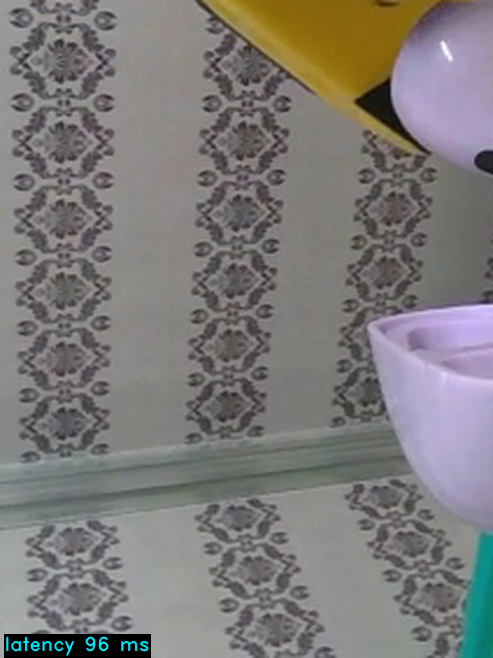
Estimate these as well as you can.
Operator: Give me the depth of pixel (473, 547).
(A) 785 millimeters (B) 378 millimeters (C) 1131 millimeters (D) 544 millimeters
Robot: A
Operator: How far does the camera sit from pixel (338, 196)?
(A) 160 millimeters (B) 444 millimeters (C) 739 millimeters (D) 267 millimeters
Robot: C
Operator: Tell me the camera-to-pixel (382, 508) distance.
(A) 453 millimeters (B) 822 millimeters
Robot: B
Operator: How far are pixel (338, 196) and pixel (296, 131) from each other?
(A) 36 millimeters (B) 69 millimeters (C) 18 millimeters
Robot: B
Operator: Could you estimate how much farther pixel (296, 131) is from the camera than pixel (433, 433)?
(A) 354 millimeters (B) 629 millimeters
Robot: B
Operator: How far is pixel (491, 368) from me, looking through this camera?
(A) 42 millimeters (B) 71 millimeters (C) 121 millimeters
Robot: B
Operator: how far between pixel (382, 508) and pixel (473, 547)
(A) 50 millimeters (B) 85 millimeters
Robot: B
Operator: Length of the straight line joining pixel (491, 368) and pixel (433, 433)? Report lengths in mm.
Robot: 7 millimeters
